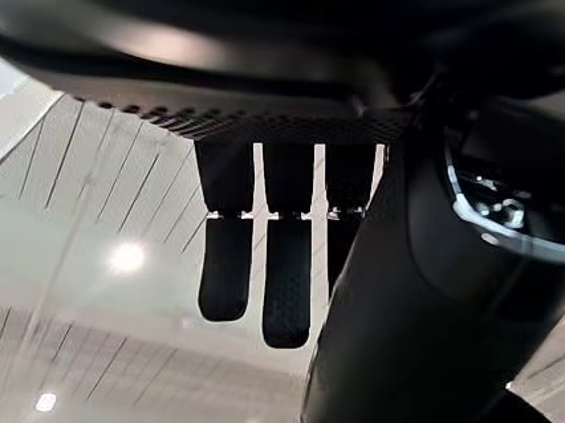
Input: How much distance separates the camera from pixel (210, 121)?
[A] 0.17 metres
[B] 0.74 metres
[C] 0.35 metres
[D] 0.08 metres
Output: D
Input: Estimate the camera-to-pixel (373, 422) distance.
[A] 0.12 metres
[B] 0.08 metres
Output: B
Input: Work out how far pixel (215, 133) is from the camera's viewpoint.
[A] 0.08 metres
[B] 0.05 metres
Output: A
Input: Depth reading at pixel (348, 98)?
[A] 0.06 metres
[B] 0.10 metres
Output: A
